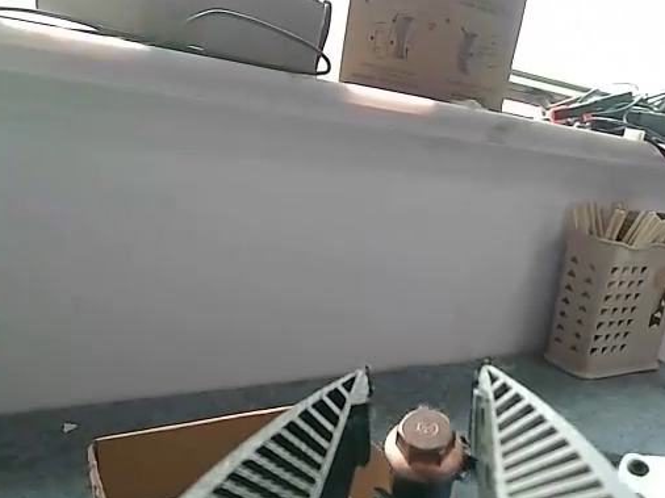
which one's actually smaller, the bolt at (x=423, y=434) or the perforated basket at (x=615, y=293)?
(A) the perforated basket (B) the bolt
B
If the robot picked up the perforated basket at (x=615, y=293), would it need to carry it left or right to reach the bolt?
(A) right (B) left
B
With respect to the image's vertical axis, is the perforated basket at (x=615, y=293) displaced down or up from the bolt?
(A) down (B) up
B
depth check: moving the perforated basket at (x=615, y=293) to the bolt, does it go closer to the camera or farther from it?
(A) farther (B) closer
B
